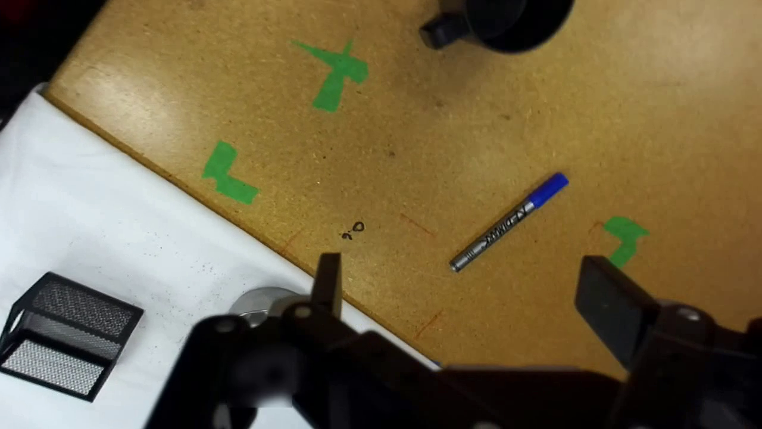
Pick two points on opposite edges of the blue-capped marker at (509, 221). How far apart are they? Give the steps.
Physical span ≈ 16.1 cm
Opposite edges: (452, 269), (564, 176)
Span in pixels = √((564 − 452)² + (269 − 176)²) = 146 px
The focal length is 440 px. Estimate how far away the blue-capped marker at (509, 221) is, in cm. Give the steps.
Depth = focal length × physical span ÷ span in pixels = 440 × 16.1 ÷ 146 = 48.5 cm
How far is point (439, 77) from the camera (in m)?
0.43
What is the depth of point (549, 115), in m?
0.46
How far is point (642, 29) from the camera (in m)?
0.43
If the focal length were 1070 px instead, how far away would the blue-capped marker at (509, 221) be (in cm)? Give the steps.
Depth = focal length × physical span ÷ span in pixels = 1070 × 16.1 ÷ 146 = 118.0 cm
